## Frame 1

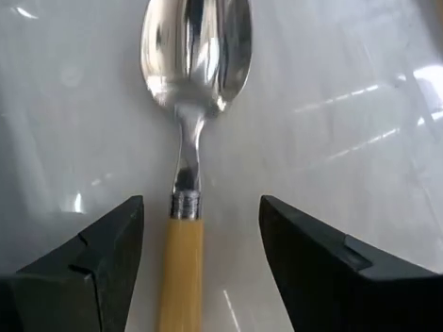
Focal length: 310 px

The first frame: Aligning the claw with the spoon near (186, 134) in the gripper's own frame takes 1 centimeter left and 2 centimeters up.
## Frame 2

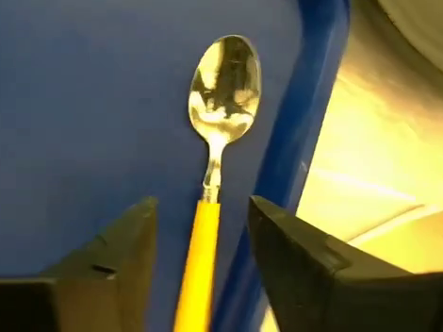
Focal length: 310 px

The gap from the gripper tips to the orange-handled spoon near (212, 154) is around 10 centimeters.
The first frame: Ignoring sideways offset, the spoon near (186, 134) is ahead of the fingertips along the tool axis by 2 centimeters.
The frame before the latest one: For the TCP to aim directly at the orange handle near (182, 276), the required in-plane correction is 1 centimeter left and 2 centimeters down.
